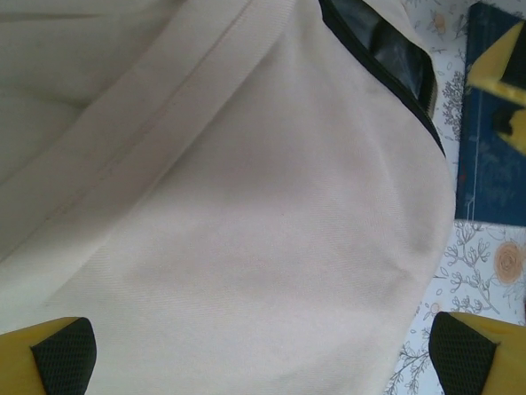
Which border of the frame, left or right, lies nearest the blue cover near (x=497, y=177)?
Right.
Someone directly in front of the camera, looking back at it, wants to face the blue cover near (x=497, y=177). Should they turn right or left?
Left.
